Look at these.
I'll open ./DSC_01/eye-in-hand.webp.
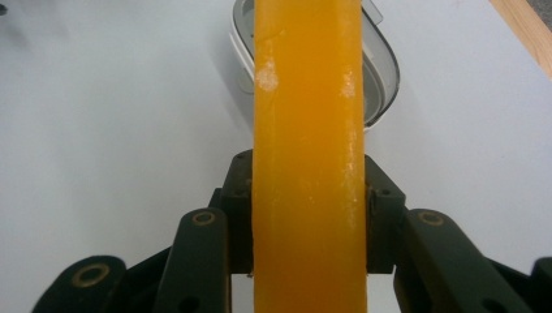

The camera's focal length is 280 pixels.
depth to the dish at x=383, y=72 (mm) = 184
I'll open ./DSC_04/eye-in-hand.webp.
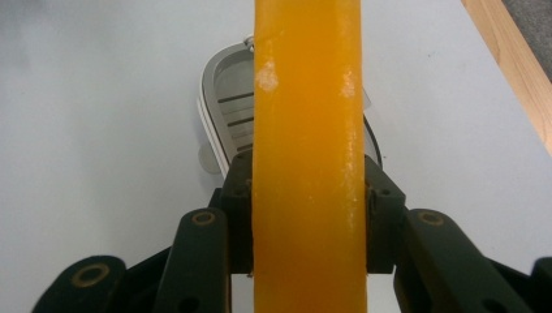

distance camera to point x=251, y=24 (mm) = 234
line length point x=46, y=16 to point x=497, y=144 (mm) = 377
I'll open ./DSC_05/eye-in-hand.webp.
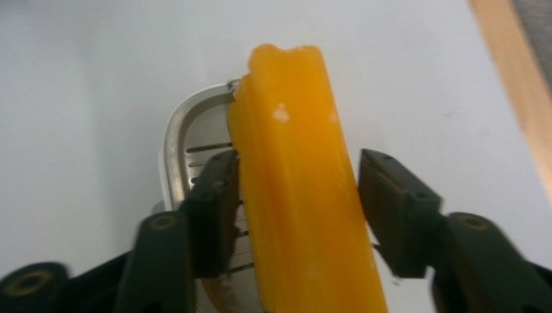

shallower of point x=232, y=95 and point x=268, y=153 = point x=268, y=153
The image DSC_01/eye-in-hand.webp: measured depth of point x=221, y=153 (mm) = 221
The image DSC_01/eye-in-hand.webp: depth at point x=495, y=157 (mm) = 232
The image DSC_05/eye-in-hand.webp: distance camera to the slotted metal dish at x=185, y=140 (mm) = 143
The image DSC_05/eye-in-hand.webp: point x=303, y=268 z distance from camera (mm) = 85
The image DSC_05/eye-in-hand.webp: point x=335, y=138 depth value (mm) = 96
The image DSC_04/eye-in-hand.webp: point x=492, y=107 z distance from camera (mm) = 234
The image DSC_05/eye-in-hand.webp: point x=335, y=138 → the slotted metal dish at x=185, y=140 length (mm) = 81
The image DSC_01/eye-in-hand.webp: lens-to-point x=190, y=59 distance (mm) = 237
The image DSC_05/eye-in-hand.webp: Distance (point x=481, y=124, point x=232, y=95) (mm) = 191
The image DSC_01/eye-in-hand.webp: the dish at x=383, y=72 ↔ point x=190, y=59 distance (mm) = 154
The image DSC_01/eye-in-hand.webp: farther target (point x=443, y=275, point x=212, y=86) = point x=212, y=86
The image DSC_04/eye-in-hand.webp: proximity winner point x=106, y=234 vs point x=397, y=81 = point x=106, y=234
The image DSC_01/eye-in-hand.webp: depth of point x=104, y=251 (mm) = 202
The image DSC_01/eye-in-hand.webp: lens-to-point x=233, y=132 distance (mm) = 225
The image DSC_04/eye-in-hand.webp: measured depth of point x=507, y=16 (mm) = 277
